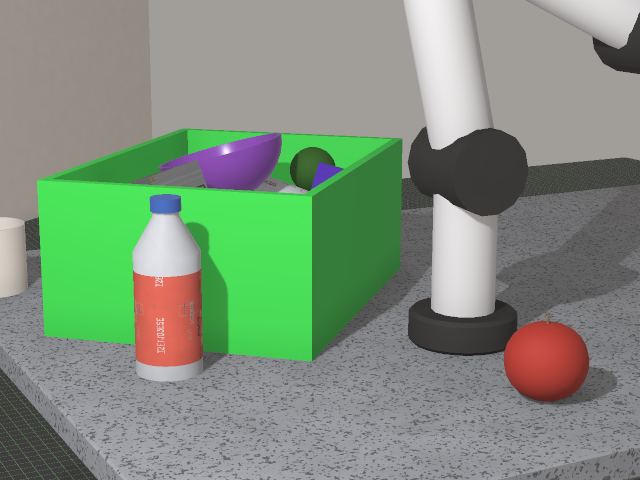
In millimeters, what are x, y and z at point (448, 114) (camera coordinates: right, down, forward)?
(128, -125, 1285)

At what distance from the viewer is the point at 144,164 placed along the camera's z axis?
1.584 m

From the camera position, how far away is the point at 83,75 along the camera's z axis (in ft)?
19.750

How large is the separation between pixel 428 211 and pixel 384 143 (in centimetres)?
40.9

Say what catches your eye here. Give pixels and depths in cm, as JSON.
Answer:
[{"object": "bowl", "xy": [236, 164], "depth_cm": 146.5}, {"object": "bottle", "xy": [167, 296], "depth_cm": 122.7}]

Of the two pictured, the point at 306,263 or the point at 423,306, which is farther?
the point at 423,306

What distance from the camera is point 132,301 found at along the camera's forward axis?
53.11 inches

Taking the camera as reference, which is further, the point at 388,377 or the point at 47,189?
the point at 47,189

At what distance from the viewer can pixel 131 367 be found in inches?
50.65

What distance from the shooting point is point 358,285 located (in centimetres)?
147.1

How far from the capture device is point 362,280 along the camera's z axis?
4.882ft

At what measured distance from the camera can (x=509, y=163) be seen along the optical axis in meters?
1.299

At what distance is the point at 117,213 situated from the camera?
1332mm

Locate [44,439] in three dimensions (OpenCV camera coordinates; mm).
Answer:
(-689, 499, 3228)

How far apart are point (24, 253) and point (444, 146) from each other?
1.832ft

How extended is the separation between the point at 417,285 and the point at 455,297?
261mm

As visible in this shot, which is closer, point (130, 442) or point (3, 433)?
point (130, 442)

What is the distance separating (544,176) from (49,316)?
5671mm
